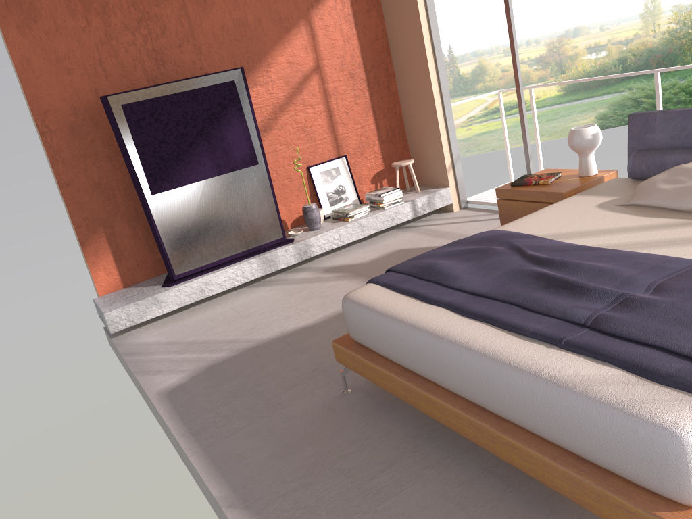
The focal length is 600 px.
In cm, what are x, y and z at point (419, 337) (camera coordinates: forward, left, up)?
(246, -30, -32)

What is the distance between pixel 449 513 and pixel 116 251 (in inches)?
155

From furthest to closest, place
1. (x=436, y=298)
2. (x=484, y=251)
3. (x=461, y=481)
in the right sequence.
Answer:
(x=484, y=251) > (x=436, y=298) > (x=461, y=481)

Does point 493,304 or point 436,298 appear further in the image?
point 436,298

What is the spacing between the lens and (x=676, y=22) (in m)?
20.3

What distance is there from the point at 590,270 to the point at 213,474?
6.27 ft

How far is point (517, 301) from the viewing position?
2420mm

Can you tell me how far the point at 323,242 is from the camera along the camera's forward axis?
556 cm

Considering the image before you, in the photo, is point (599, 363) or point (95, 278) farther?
point (95, 278)

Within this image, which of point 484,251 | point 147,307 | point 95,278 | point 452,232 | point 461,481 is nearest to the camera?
point 461,481

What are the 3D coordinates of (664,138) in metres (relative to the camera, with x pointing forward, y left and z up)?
(3.72, -1.98, 0.75)

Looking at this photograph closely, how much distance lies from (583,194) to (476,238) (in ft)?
3.11

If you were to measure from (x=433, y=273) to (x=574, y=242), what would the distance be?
73 centimetres

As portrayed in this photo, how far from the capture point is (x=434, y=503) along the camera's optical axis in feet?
7.49

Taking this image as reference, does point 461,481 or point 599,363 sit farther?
point 461,481

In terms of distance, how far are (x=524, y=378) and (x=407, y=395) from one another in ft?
2.46

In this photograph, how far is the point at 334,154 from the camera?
6135mm

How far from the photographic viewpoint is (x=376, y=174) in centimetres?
642

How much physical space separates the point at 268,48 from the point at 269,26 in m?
0.20

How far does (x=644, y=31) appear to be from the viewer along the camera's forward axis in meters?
20.5

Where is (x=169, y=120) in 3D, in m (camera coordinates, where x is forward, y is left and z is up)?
(4.86, 1.43, 1.13)

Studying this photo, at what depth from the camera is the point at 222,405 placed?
340 centimetres

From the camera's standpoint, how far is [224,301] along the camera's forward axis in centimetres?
517
